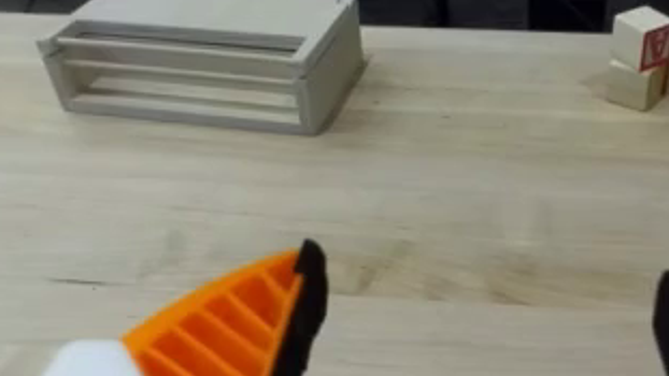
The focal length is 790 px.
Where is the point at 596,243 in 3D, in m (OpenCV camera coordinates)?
(0.143, 0.030, 0.416)

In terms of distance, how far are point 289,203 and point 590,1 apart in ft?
3.867

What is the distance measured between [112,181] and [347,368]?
219 millimetres

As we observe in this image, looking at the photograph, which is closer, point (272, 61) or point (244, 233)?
point (244, 233)

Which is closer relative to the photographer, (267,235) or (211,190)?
(267,235)

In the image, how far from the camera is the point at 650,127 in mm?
501

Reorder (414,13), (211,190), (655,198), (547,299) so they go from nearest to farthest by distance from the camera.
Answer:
1. (547,299)
2. (655,198)
3. (211,190)
4. (414,13)

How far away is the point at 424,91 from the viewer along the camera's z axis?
1.858ft

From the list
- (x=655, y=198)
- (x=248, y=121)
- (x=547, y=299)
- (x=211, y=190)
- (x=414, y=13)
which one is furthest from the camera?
(x=414, y=13)

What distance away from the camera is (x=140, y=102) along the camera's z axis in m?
0.571

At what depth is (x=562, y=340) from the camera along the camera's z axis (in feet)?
1.192

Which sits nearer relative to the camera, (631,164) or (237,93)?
(631,164)

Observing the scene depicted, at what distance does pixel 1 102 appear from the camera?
609 millimetres

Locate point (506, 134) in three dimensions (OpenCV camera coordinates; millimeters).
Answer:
(113, -36, 512)

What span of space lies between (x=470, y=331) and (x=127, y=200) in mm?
228

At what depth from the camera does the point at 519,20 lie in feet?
8.787

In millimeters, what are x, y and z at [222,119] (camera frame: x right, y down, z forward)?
(-72, -45, 549)

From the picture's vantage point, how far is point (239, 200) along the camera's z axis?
48.3 centimetres

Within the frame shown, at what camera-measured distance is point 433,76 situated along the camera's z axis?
1.911 ft

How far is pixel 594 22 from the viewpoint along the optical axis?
149.4cm

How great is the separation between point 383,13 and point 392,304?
7.990ft

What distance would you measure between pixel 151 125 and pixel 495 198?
0.243 metres

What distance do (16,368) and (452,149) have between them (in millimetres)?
270
